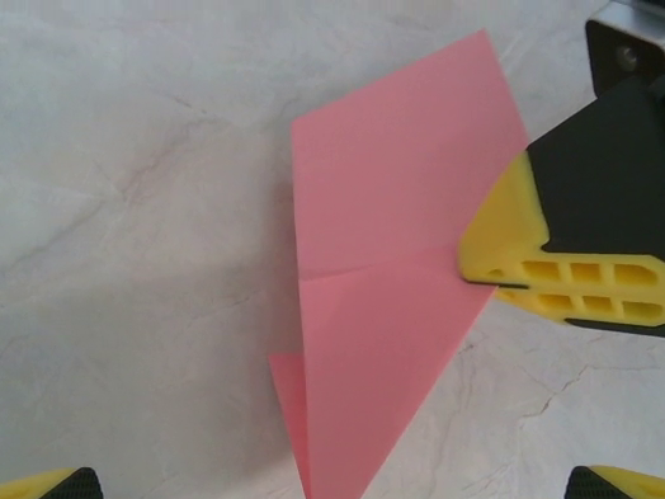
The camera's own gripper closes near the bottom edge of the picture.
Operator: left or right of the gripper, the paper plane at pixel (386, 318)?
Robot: right
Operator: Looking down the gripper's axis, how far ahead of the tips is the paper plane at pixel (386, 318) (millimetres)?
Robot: 86
